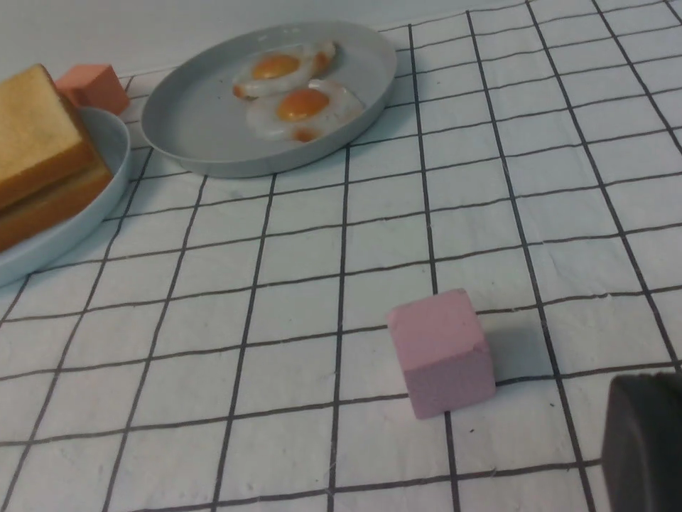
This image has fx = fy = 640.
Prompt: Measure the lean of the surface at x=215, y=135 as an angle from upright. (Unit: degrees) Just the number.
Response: 88

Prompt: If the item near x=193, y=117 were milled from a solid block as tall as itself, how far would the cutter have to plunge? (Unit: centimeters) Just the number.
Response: 1.5

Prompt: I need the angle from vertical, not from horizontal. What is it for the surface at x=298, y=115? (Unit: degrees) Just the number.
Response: 78

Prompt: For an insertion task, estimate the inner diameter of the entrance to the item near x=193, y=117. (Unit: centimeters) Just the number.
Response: 17.2

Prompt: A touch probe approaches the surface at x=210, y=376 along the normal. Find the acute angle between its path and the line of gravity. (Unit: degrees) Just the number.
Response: 0

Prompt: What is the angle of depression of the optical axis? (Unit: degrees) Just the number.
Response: 42

